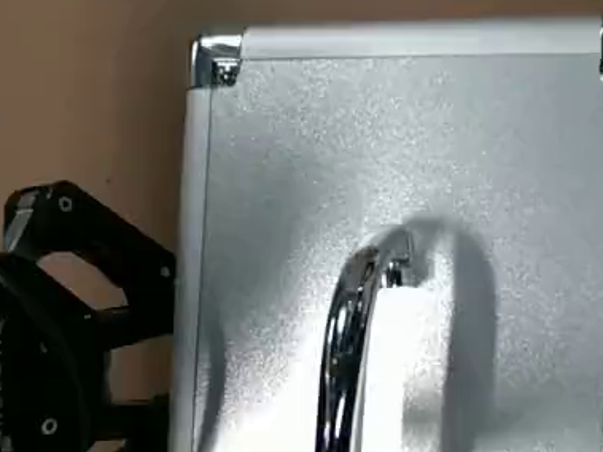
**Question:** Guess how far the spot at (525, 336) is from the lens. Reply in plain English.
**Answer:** The scene depth at the spot at (525, 336) is 171 millimetres.

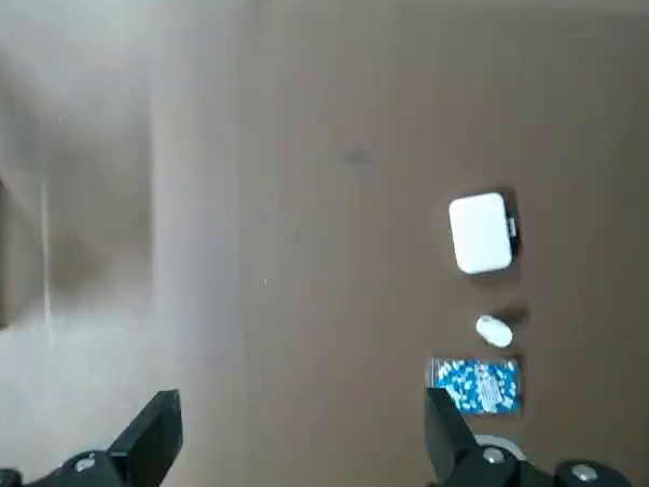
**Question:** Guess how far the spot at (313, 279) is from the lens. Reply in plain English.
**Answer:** The scene depth at the spot at (313, 279) is 628 millimetres.

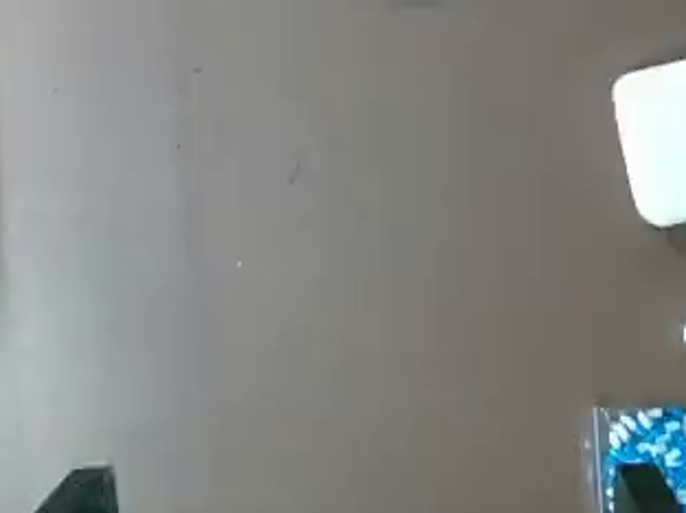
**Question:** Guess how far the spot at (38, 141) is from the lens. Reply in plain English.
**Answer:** The scene depth at the spot at (38, 141) is 620 millimetres.

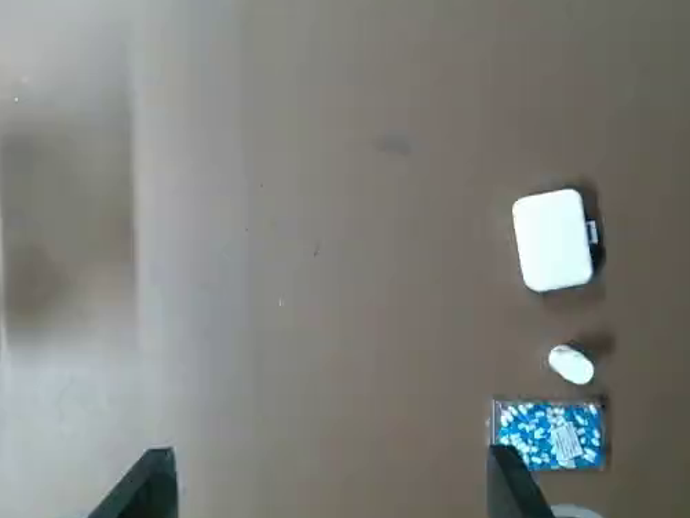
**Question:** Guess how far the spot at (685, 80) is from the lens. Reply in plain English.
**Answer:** The scene depth at the spot at (685, 80) is 601 millimetres.

